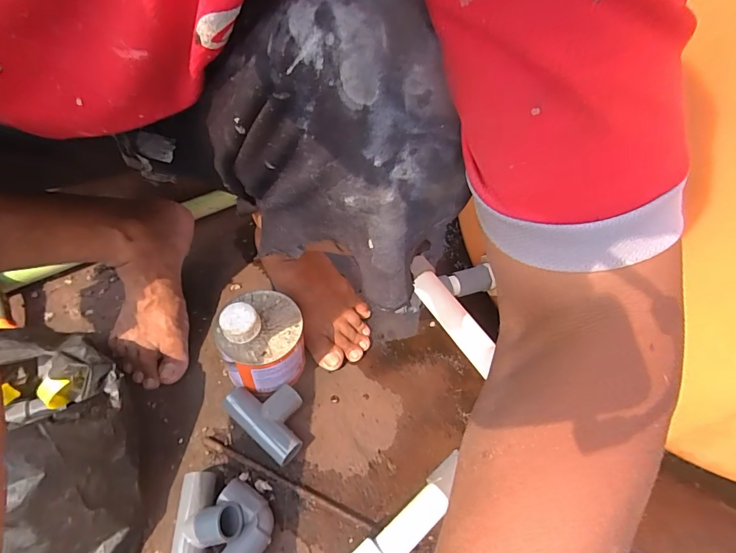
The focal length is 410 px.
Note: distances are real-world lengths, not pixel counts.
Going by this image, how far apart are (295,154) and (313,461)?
1.266 feet

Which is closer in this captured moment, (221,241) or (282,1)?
(282,1)

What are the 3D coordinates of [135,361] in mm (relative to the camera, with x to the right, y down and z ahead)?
(-289, 105, 505)

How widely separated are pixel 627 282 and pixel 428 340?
0.420 metres

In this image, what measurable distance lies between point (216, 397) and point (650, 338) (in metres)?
0.472

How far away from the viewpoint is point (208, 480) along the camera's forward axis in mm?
432

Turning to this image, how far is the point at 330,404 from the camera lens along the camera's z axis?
51.3 centimetres

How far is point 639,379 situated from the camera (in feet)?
0.559

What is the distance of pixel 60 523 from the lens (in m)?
0.350

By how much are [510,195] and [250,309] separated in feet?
1.161

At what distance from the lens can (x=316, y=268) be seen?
552mm

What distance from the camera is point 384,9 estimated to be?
146 mm

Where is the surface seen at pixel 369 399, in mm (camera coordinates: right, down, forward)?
(2, 158, 521)

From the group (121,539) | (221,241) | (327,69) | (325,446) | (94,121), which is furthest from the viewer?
(221,241)

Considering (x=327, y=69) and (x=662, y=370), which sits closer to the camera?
(x=327, y=69)

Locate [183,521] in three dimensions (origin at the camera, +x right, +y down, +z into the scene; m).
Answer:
(-0.183, 0.242, 0.402)

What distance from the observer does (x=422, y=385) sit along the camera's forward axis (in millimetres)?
540

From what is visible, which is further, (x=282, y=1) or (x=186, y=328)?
(x=186, y=328)

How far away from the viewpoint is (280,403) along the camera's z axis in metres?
0.479

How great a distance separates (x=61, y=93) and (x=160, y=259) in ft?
1.050

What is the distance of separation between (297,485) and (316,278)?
0.812 ft

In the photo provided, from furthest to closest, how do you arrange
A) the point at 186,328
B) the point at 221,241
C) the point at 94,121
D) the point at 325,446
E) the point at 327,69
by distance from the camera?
the point at 221,241 → the point at 186,328 → the point at 325,446 → the point at 94,121 → the point at 327,69

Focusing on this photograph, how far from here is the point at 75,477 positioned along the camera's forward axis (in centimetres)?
36.3
